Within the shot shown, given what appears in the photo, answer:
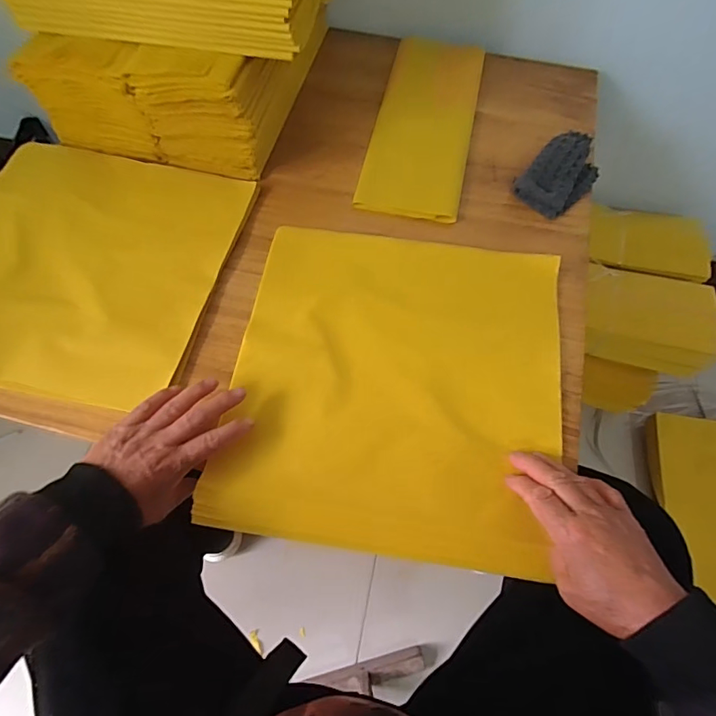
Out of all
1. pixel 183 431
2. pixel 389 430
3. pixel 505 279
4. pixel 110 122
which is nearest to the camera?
pixel 183 431

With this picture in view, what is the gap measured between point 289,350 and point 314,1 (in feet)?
1.229

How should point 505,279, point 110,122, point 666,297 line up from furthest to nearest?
1. point 666,297
2. point 110,122
3. point 505,279

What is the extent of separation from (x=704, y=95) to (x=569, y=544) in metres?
1.133

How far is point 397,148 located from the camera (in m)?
0.548

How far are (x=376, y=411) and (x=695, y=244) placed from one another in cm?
66.0

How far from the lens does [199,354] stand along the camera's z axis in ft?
1.481

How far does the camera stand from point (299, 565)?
78.4cm

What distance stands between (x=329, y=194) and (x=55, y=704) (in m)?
0.547

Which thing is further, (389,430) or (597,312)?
(597,312)

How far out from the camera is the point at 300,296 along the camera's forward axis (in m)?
0.472

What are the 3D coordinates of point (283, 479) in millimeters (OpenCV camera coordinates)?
(-68, 111, 402)

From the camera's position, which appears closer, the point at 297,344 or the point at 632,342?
the point at 297,344

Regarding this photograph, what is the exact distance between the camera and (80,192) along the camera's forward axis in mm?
527

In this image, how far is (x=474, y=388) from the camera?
0.432m

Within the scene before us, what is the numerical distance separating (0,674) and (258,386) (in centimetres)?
26.0

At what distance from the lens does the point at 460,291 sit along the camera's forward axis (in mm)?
464

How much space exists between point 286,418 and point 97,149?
43.2 centimetres

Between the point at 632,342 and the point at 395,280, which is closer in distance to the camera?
the point at 395,280

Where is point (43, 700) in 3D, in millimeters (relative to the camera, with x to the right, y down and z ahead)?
(-252, 274, 354)

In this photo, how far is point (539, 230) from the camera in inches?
20.16

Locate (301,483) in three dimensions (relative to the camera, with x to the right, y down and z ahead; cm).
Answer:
(-5.2, 11.4, 40.3)

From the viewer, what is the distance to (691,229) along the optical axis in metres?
0.732
